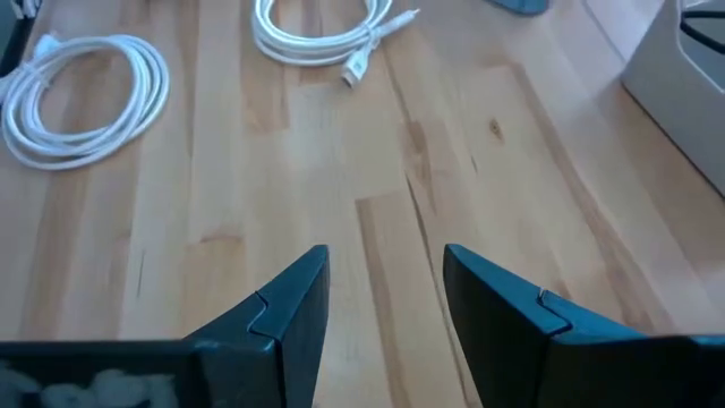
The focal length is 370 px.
> the depth at the spot at (659,71), in cm?
28.0cm
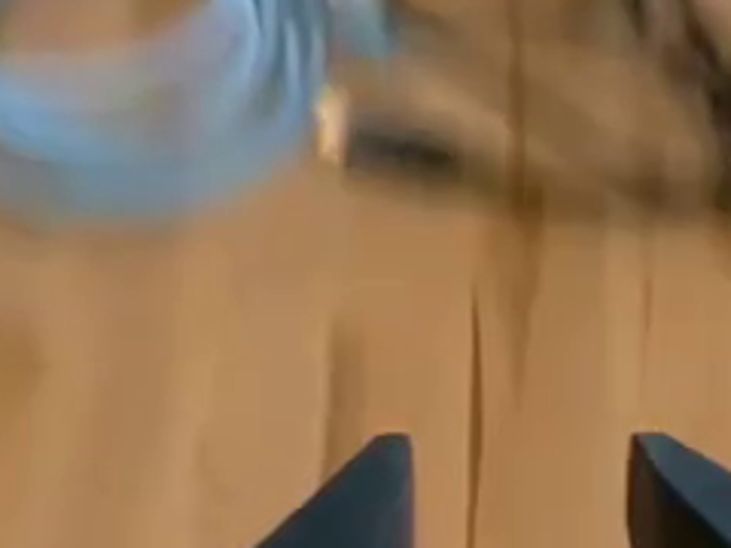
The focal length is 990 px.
> the depth at the spot at (35,509), in cm?
28.6cm
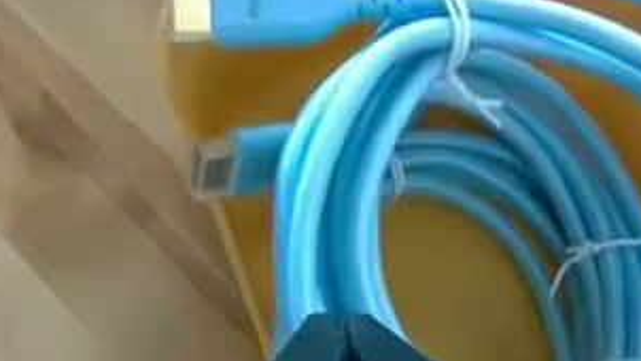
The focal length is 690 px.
> the depth at the spot at (88,175), in cm?
23.2cm
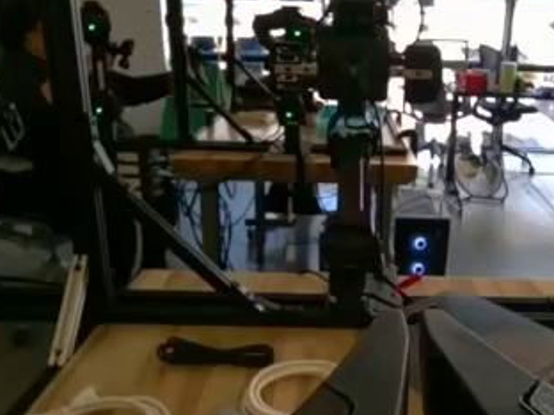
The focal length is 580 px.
> the depth at the spot at (499,110), in cm?
366.4cm
